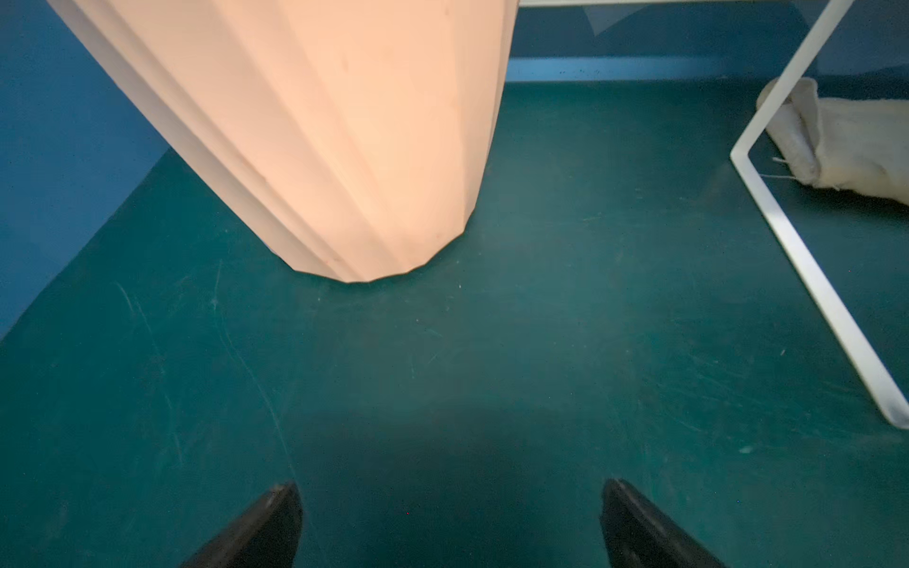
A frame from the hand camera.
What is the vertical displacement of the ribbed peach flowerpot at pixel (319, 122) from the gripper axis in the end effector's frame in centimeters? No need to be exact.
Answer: Up by 9 centimeters
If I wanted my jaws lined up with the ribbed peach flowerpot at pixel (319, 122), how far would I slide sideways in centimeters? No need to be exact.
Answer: Left by 4 centimeters
